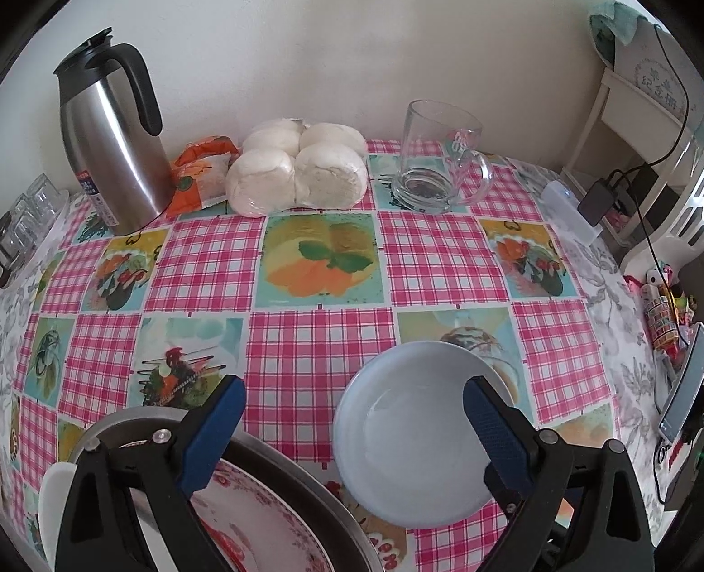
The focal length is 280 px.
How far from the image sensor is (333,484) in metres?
0.159

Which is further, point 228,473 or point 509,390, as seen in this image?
point 509,390

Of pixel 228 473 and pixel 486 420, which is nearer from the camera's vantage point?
pixel 486 420

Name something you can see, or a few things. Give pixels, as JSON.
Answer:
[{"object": "steel kettle", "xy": [111, 139]}]

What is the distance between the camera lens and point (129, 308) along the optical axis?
22.3cm

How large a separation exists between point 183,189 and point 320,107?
0.831ft

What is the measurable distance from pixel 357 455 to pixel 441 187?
269 mm

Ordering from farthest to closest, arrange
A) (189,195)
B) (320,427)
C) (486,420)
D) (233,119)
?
(233,119) > (189,195) > (320,427) > (486,420)

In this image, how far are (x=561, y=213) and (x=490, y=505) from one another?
0.402 meters

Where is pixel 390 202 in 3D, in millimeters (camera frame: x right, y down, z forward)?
(45, -99, 317)

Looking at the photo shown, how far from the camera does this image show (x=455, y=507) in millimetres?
114

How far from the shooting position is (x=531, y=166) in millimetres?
409

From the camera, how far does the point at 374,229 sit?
28.5cm

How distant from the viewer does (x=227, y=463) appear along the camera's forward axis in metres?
0.115

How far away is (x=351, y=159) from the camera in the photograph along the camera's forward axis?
0.253 m

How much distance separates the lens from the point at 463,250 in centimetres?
27.8

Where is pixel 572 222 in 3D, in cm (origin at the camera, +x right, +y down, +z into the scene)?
(33.7, -10.3, 31.8)

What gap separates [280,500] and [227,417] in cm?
6.5
